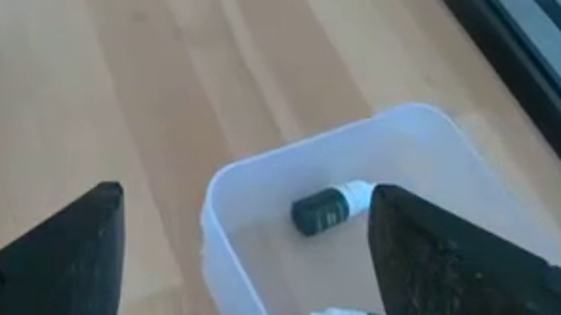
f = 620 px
- distance camera to the tub at x=334, y=275: 0.313 meters
- distance camera to point x=332, y=199: 0.318 meters
- distance camera to point x=418, y=216: 0.095 meters
